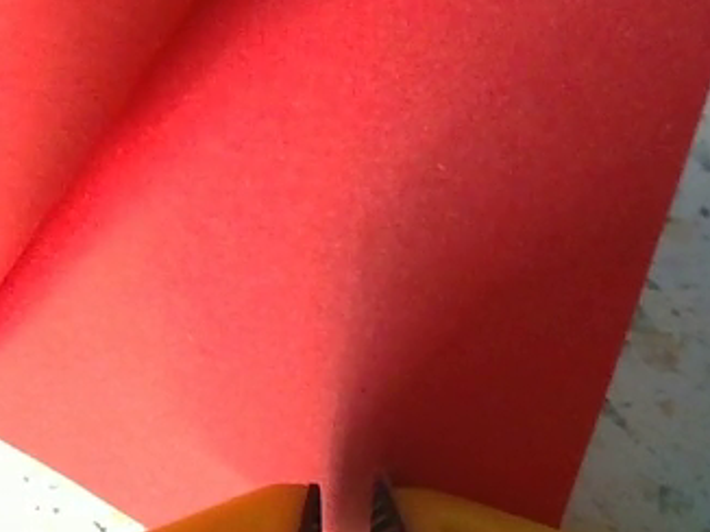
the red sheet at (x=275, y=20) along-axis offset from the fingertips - 0.3 inches
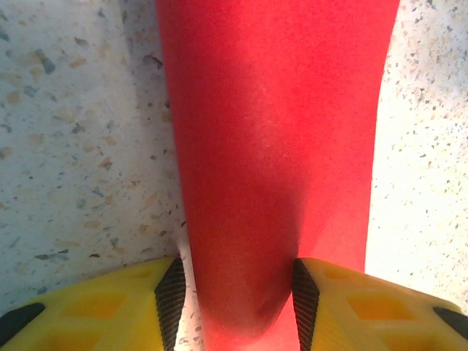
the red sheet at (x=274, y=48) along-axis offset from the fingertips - 0.3 inches
